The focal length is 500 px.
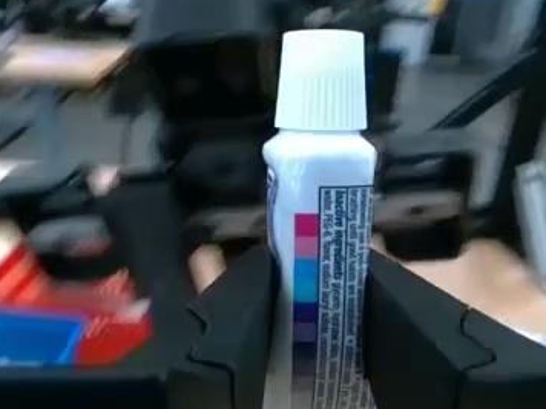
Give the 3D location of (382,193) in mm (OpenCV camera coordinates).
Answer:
(42, -4, 192)

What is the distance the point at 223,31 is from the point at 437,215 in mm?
108

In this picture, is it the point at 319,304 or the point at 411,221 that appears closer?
the point at 319,304

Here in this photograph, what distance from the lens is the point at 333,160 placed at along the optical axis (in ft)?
0.267

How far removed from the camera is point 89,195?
19.8 centimetres

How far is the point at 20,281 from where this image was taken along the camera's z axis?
1.381 ft

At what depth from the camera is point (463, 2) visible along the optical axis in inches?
134.27

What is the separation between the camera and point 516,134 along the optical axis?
1.938 ft

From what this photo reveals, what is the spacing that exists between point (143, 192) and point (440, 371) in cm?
13.0

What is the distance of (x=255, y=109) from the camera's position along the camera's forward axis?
0.614 feet

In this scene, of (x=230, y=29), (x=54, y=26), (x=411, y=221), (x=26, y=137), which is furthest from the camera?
(x=26, y=137)

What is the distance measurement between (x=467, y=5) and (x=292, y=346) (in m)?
3.870

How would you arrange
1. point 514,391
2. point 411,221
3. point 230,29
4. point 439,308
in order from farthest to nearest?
1. point 411,221
2. point 230,29
3. point 439,308
4. point 514,391

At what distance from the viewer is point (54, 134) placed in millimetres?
2217

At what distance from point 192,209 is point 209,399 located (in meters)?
0.143

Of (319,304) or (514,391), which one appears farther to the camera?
(319,304)

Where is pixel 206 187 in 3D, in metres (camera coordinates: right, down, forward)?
(-0.025, -0.006, 0.186)

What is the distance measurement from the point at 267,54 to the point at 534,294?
19.17 inches

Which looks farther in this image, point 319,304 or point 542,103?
point 542,103

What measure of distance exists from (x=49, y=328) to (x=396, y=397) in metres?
0.326

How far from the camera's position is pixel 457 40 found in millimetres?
3480

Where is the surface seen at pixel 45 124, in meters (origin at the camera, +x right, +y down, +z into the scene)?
(-1.017, -0.357, 2.187)

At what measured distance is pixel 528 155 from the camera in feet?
1.962
